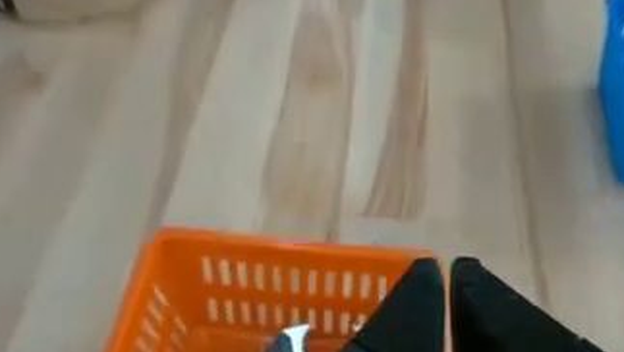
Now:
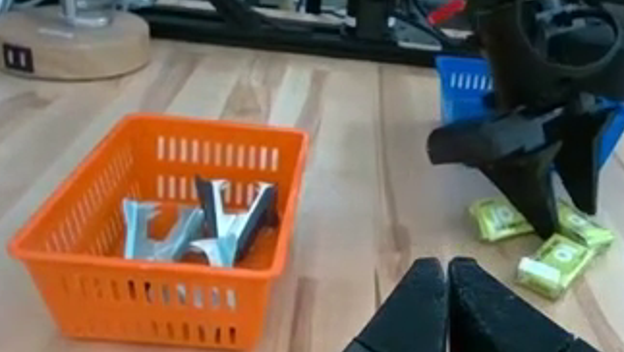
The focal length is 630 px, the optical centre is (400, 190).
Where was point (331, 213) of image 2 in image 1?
hidden
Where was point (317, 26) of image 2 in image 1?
out of view
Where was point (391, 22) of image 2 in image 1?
out of view
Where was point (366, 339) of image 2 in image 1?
on the gripper
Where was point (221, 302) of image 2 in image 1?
out of view
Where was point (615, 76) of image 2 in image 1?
moved
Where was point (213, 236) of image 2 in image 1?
out of view
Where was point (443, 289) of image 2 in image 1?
on the gripper
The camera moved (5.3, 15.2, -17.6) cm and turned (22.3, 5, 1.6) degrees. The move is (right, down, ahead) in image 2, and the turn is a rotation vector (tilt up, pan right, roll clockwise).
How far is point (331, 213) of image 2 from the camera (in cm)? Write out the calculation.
In image 1: hidden, so can't triangulate
Depth by eye ≈ 42.1 cm
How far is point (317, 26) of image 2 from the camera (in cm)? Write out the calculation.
In image 1: out of view, so can't triangulate
Depth by eye ≈ 75.1 cm
